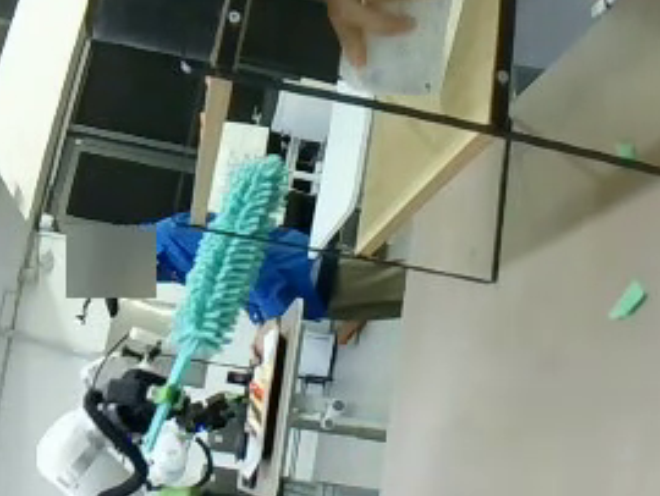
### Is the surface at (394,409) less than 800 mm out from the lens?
No

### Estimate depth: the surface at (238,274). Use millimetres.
1123 mm

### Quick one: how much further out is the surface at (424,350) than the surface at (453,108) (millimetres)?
566 mm

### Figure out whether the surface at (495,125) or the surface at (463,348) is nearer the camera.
The surface at (495,125)

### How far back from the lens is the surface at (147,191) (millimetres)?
5594 mm

